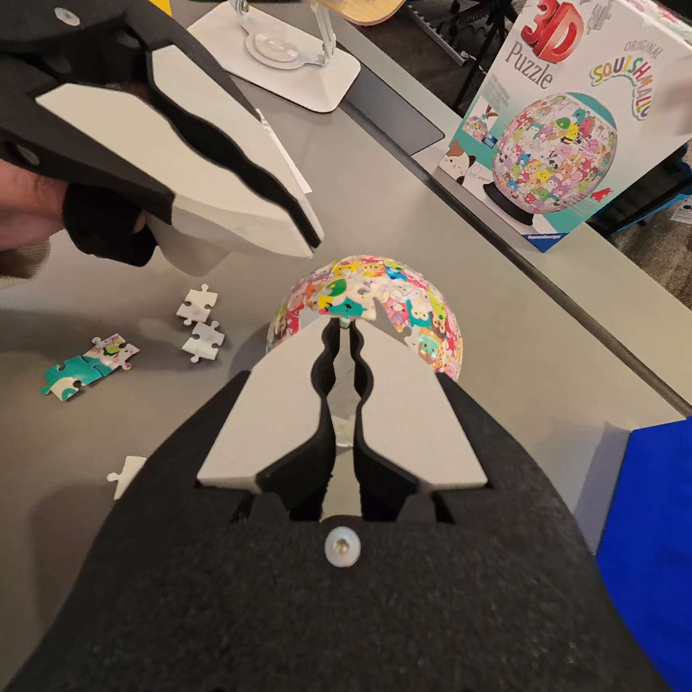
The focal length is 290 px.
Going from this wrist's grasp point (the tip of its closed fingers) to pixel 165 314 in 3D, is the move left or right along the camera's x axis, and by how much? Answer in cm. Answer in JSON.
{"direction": "left", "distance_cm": 15.7}

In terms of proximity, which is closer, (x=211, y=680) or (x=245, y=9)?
(x=211, y=680)

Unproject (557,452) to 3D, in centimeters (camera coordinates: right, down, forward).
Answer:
(20.8, 10.5, 28.7)

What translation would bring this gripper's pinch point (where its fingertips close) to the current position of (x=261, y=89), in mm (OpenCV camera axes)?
(-114, -337, 250)

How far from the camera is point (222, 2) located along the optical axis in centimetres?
43.8

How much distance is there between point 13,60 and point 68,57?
0.72 inches

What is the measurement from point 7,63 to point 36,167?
27mm

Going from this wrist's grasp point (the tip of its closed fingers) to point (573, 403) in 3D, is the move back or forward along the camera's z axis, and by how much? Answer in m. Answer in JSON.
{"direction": "forward", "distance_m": 0.170}

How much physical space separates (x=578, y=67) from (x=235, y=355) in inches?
16.21

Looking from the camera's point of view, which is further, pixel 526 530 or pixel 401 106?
pixel 401 106

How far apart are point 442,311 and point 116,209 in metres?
0.152

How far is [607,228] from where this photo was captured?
155.8cm

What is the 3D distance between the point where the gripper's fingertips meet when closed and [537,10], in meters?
0.364

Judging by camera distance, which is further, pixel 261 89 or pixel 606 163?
pixel 261 89

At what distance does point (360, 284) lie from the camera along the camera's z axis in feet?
0.496

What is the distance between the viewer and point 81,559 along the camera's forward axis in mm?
185

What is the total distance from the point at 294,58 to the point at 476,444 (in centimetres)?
56.6

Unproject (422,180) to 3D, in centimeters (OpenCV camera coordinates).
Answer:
(10.4, -22.6, 39.7)

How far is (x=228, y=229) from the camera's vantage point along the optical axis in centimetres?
10.8

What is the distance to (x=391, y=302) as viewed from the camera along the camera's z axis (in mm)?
148

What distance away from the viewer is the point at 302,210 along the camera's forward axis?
5.06 inches

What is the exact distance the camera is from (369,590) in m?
0.044

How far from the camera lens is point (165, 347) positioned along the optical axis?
0.244m

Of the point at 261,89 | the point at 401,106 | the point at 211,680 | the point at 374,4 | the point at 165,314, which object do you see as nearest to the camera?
the point at 211,680

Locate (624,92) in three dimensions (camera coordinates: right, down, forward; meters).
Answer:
(0.251, -0.228, 0.262)

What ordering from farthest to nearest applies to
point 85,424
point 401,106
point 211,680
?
point 401,106 > point 85,424 > point 211,680

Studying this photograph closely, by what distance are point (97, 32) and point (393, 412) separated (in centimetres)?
16.1
